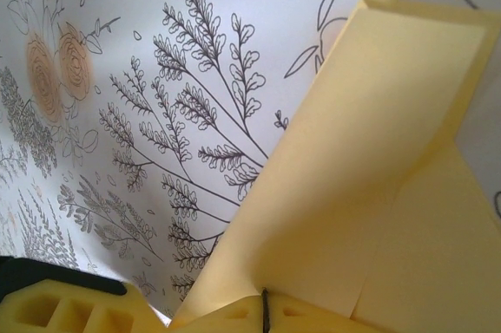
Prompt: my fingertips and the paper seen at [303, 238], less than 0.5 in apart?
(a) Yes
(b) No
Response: b

